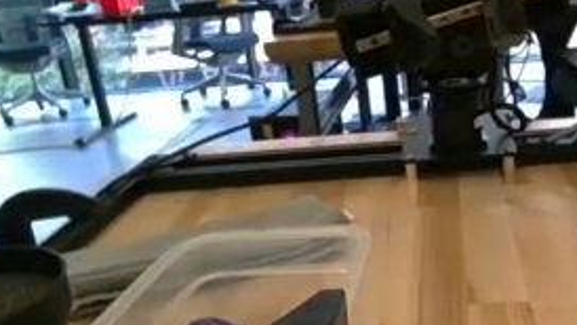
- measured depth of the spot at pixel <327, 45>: 84.9 in
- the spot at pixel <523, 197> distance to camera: 25.2 in
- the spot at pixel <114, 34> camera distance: 194.9 in
